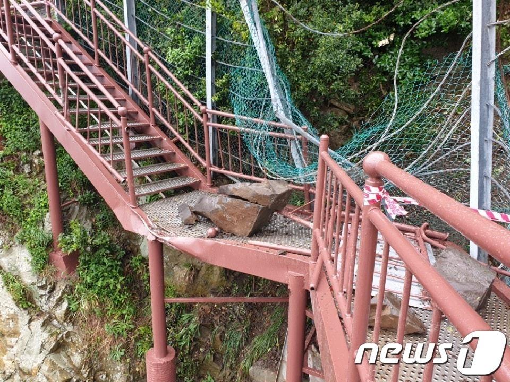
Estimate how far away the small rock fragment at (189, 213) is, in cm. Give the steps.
Edge pixels: (183, 202), (191, 225)
True size ~ 24.0 cm
Apparent size = sqrt((191 - 183)**2 + (225 - 202)**2) = 24 px
Focal length ~ 380 px
Distance from the camera = focal length * true size / apparent size = 380 * 24.0 / 24 = 380.0 cm
